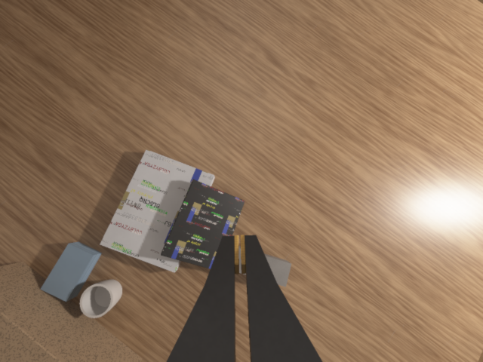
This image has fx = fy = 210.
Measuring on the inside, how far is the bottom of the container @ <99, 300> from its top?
2.1 centimetres
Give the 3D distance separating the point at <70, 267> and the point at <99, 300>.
5.6 centimetres
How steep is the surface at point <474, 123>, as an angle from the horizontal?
0°
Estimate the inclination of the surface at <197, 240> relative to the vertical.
71°
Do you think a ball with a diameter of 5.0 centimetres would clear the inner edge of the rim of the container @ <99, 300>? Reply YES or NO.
NO
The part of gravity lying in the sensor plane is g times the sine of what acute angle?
11°
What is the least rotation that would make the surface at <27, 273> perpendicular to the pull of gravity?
90°
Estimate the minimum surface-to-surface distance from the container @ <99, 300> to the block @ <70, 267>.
1.7 centimetres
